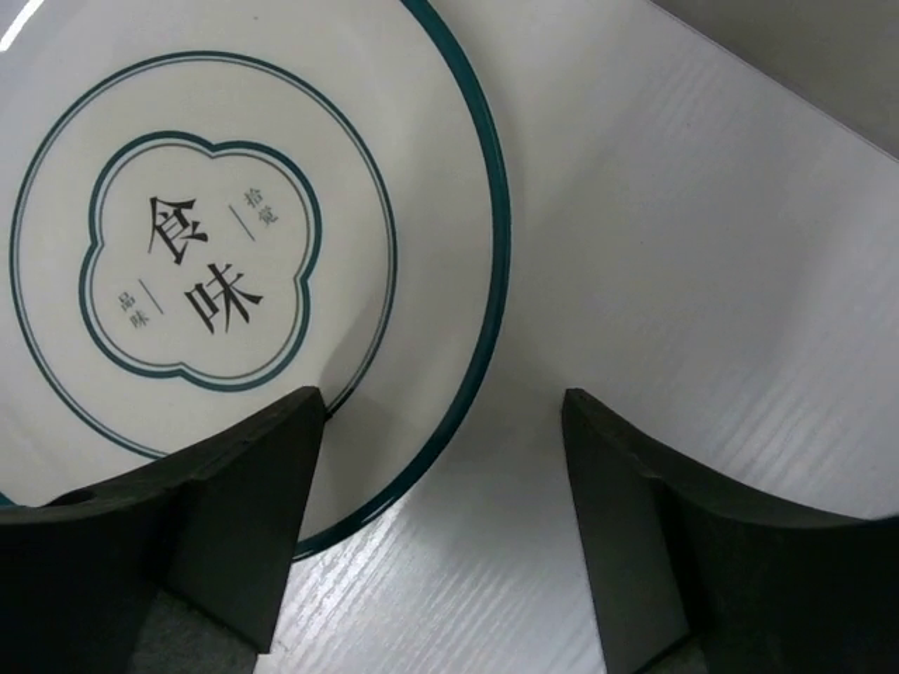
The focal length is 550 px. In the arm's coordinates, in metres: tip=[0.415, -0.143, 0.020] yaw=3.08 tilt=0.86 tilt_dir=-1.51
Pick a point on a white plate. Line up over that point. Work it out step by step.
White plate: pixel (254, 193)
Spot straight below the gripper: (440, 403)
Offset right in the picture ≈ -0.052 m
Offset up in the picture ≈ 0.058 m
Picture right, in the arm's axes = (cos(yaw), sin(yaw)) = (cos(3.08), sin(3.08)) = (-0.998, 0.062)
Picture up, in the arm's axes = (-sin(yaw), cos(yaw)) = (-0.062, -0.998)
Move = offset right × picture right + offset up × picture up = -0.052 × (-0.998, 0.062) + 0.058 × (-0.062, -0.998) = (0.048, -0.061) m
Target = tip + move = (0.415, -0.143) + (0.048, -0.061) = (0.463, -0.204) m
Length of the move = √(0.048² + (-0.061)²) = 0.078 m
Lined up to begin with (within 0.02 m)? 0.078 ≥ 0.02, so no
